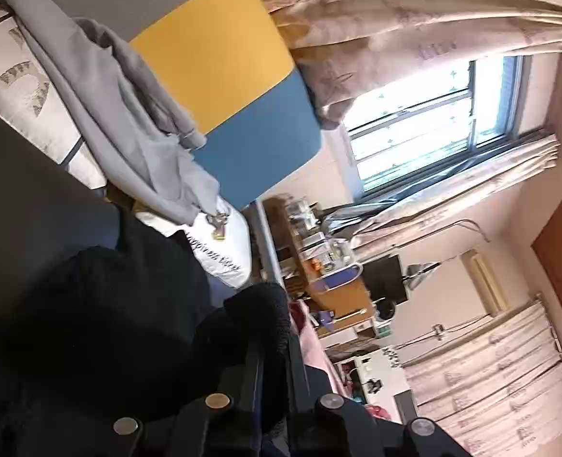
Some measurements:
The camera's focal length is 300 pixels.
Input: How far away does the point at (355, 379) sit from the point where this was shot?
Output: around 272cm
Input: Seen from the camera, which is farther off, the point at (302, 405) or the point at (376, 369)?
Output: the point at (376, 369)
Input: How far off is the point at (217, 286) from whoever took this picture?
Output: around 52cm
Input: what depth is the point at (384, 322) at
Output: around 269cm
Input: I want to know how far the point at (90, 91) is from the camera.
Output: around 43cm
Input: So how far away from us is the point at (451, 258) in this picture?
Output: around 306cm
